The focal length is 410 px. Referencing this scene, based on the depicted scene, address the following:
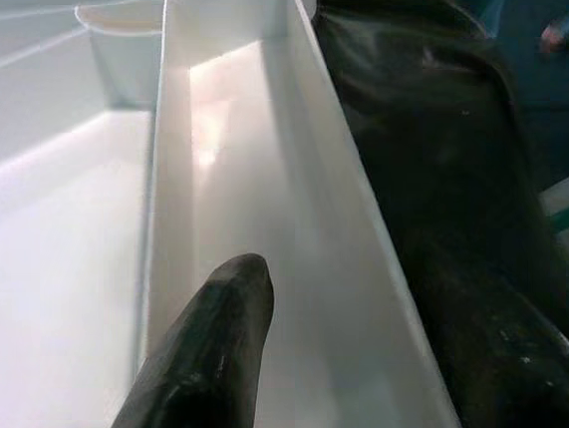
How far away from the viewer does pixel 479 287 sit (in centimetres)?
6.9

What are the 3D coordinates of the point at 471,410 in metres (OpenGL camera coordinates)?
(0.031, -0.033, -0.066)

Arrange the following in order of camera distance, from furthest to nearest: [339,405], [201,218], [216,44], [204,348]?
[216,44], [201,218], [339,405], [204,348]

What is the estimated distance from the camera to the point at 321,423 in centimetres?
10.3

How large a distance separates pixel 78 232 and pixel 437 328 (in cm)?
14.0

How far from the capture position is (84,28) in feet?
0.580

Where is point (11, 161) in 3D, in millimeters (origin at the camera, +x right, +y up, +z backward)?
(-123, 24, -187)

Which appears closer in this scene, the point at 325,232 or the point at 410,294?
the point at 410,294

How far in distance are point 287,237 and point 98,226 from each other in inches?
3.05

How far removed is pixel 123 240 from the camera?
0.155 metres

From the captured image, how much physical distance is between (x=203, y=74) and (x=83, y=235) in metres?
0.098

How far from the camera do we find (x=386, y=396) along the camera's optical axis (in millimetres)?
98

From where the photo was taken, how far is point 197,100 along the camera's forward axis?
194 millimetres

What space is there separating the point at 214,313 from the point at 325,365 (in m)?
0.051

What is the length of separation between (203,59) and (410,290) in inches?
6.75

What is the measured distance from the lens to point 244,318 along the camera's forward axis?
0.245 ft

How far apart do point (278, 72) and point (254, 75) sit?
0.040 ft

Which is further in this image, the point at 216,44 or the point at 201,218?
the point at 216,44

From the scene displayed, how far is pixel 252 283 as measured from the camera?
0.084 meters

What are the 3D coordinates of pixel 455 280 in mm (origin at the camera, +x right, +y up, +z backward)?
(32, -12, -74)

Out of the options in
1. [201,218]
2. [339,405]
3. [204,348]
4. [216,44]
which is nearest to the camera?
[204,348]

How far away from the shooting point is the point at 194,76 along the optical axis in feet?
0.671
